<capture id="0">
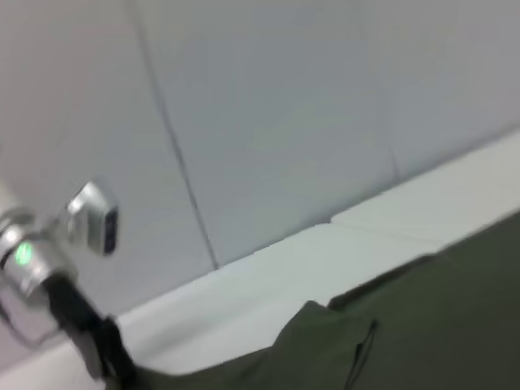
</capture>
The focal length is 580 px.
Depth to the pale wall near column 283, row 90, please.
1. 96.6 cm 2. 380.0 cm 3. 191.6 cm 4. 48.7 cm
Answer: 1
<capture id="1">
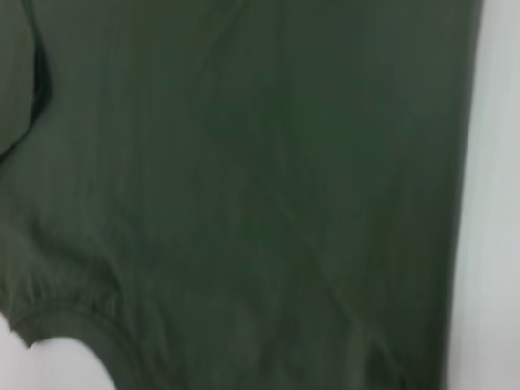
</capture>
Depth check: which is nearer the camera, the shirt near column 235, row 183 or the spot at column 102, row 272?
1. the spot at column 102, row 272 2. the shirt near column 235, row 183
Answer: 2
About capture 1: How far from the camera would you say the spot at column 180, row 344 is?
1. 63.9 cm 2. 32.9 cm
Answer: 2
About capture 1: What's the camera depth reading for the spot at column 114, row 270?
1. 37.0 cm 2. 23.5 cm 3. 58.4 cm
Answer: 1
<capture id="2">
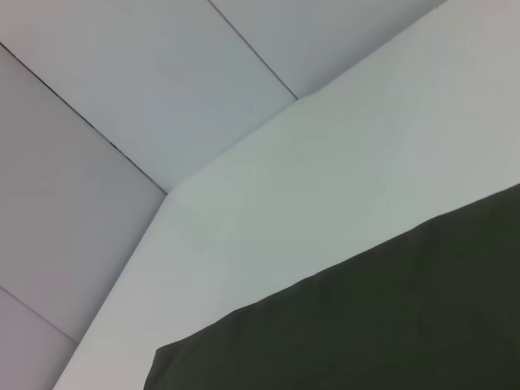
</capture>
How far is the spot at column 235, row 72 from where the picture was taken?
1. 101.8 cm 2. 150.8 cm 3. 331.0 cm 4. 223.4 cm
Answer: 1
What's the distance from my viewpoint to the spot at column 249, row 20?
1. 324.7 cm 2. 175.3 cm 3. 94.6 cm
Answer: 3
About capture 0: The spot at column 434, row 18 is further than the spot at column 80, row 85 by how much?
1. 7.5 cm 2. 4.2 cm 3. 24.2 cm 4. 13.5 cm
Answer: 3
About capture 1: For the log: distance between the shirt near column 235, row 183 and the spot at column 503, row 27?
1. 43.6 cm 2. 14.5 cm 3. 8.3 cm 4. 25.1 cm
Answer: 2
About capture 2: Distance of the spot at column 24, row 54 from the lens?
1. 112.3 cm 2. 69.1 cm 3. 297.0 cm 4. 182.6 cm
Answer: 1
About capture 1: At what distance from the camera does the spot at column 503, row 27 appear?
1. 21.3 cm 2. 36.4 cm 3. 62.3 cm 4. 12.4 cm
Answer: 1
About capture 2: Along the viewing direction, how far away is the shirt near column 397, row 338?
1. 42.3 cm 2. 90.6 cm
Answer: 1
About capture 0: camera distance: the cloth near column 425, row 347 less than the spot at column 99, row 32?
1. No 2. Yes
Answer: 2
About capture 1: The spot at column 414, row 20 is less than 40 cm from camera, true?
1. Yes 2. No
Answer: 1
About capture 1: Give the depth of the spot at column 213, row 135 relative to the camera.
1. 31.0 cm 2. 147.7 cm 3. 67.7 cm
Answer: 1
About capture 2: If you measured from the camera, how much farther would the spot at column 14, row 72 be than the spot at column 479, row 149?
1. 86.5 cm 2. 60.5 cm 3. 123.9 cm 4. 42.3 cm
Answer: 2
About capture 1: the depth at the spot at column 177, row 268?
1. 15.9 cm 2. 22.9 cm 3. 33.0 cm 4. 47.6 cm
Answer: 3
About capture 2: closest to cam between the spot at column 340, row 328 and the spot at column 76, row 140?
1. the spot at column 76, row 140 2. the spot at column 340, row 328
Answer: 2
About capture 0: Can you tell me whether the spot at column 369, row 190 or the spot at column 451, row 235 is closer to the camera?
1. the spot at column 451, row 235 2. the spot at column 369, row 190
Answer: 1
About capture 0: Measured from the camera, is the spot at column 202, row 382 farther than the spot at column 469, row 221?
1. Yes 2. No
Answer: 2
